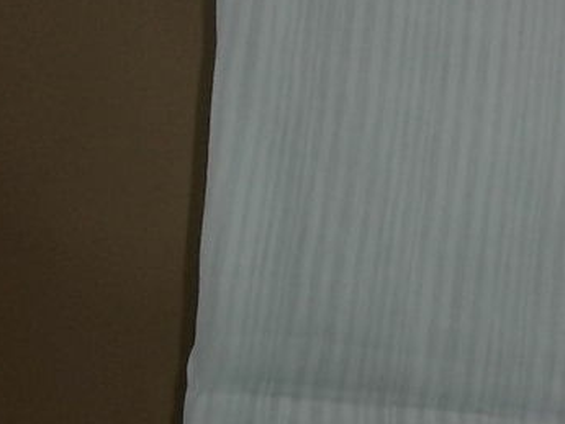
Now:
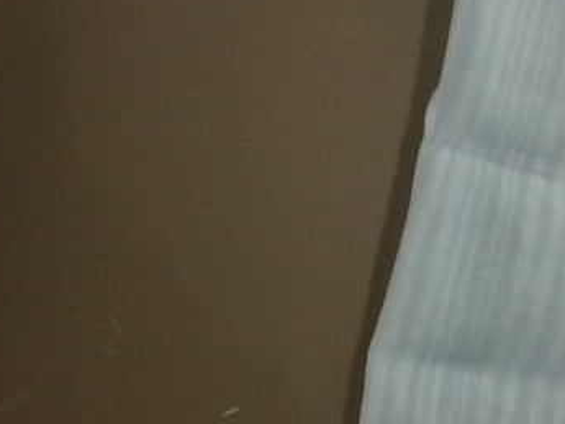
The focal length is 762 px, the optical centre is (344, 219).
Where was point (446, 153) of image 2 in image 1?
[204, 398]
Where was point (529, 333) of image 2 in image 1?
out of view
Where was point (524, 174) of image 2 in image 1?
[275, 398]
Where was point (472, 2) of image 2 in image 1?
[216, 270]
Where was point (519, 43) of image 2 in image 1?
[258, 296]
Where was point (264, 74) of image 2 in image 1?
[53, 349]
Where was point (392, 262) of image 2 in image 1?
out of view
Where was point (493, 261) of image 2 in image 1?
out of view
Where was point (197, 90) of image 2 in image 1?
out of view
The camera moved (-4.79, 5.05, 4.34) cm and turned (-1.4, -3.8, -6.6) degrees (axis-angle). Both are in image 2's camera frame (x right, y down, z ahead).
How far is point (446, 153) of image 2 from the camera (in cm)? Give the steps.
Same point in image 1: (204, 398)
Lens distortion: small
Corrected for the turn = (204, 398) rotated by (1.4, 3.8, 6.6) degrees = (238, 363)
Shift in y = 363 - 153 = 210 px
Pixels from centre = 363 - 219 = 144 px
Depth = (focal length · move down - pixels from centre · move ahead) / shift = (762 · 5.05 - 144 · 4.34) / 210 = (3848.1 - 624.96) / 210 = 3223.14 / 210 = 15.3 cm
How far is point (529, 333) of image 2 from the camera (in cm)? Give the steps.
Same point in image 1: out of view, so can't triangulate
Depth by eye ≈ 15.8 cm
